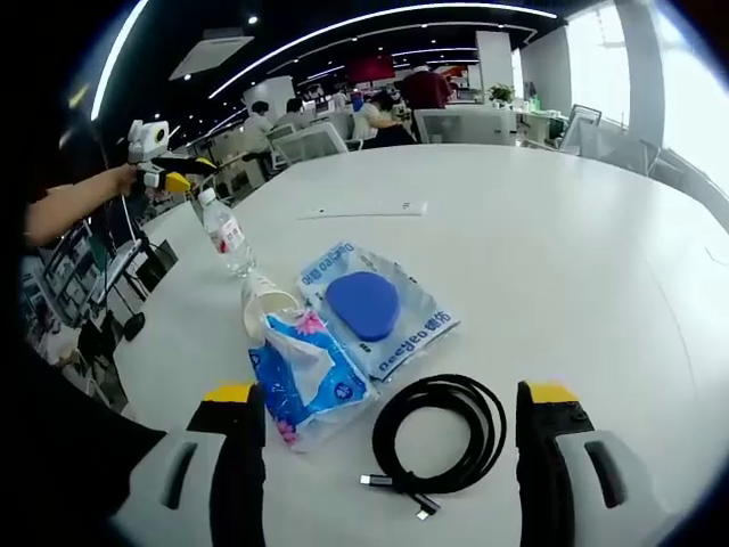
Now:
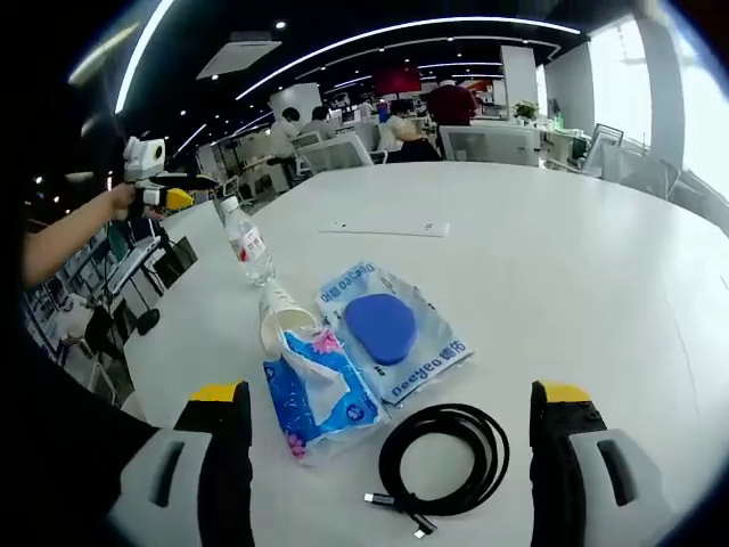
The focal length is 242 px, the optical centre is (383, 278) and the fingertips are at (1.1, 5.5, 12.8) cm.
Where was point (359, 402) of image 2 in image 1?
[347, 380]
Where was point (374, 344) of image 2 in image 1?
[357, 322]
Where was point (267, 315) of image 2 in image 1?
[249, 301]
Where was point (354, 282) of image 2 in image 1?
[334, 262]
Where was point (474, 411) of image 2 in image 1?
[465, 381]
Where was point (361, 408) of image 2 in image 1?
[349, 386]
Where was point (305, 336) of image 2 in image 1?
[288, 319]
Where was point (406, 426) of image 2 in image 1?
[397, 402]
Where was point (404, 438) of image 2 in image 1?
[397, 414]
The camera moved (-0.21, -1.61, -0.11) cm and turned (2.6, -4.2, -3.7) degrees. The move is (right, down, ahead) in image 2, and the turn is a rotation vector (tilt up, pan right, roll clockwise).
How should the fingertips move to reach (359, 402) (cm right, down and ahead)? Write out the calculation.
In image 1: (347, 380)
Lens distortion: too large to triangulate
Depth by eye: about 20.6 cm
Right of the camera: about -2.3 cm
Down from the camera: about 11.7 cm
From the fingertips = (right, down, depth) - fingertips = (-2.3, 11.7, 20.6) - (1.1, 5.5, 12.8) = (-3.4, 6.2, 7.8) cm
Between the fingers? no
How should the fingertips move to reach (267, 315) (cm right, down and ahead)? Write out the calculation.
In image 1: (249, 301)
Lens distortion: too large to triangulate
Depth by eye: about 26.3 cm
Right of the camera: about -14.0 cm
Down from the camera: about 4.4 cm
From the fingertips = (right, down, depth) - fingertips = (-14.0, 4.4, 26.3) - (1.1, 5.5, 12.8) = (-15.1, -1.1, 13.5) cm
Between the fingers? no
